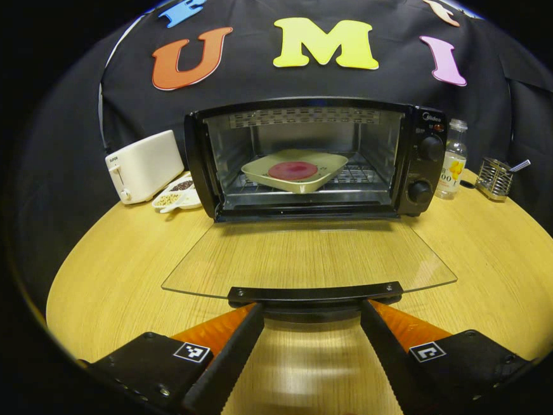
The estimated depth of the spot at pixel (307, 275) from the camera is 0.202 metres.
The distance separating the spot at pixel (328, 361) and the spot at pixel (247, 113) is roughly 0.290 metres.
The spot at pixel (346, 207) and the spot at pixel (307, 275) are 0.120 metres apart.
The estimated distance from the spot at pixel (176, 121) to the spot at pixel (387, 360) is 0.751 metres.
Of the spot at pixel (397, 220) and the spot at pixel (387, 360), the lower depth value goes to the spot at pixel (387, 360).
